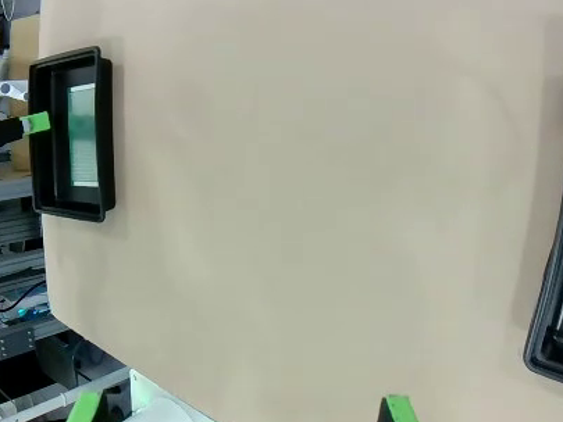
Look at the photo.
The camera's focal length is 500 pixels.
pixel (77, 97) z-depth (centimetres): 55
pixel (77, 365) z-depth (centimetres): 213
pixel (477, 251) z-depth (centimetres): 30
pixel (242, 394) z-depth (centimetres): 45
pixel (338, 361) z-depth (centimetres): 38
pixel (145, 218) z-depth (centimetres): 50
